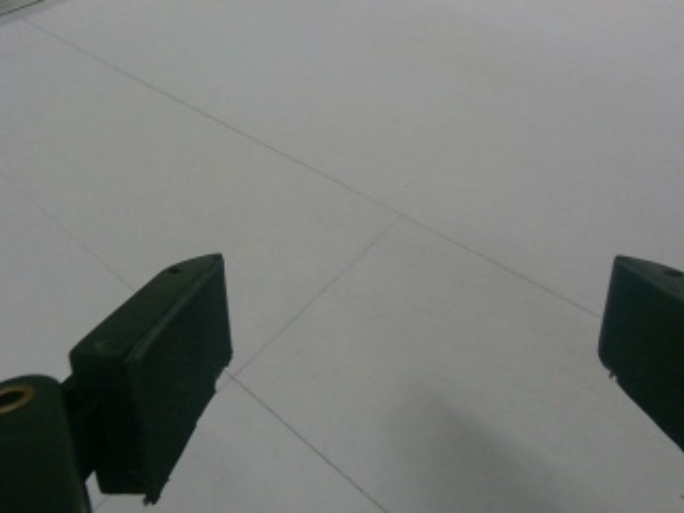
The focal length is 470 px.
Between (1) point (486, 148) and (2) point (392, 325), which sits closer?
(2) point (392, 325)

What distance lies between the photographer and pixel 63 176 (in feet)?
0.764

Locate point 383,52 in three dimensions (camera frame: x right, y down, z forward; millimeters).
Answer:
(26, -127, 288)

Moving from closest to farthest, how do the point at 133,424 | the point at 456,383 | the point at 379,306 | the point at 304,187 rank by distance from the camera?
the point at 133,424
the point at 456,383
the point at 379,306
the point at 304,187

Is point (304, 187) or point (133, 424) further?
point (304, 187)

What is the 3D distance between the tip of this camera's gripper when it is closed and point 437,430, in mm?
53

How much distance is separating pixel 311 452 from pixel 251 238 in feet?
0.300

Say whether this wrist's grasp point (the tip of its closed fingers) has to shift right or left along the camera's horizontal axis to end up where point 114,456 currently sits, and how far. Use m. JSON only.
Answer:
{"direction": "left", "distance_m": 0.049}

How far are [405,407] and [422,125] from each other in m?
0.149

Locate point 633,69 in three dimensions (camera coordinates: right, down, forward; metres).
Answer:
(0.168, -0.107, 0.255)

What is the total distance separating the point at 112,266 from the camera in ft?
0.627

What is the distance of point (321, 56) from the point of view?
29.0cm

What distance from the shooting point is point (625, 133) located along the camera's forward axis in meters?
0.218

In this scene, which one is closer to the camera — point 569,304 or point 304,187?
point 569,304

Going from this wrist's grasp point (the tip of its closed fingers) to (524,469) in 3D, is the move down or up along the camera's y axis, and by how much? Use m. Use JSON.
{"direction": "down", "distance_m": 0.053}

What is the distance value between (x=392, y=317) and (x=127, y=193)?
139 millimetres

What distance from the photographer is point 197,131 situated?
0.248 meters

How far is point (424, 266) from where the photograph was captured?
0.579 feet

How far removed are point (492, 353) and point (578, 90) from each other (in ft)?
0.573

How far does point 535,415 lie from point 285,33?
285 millimetres

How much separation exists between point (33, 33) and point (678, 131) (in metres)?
0.418

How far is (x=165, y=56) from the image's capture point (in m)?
0.307

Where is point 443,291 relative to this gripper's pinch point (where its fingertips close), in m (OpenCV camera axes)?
(0.021, 0.006, 0.057)

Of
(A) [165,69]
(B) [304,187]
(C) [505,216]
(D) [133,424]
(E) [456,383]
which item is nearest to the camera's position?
(D) [133,424]

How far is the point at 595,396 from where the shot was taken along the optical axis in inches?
5.42

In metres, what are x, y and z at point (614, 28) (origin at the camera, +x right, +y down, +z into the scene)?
(0.176, -0.147, 0.287)

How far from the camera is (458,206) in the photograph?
0.196m
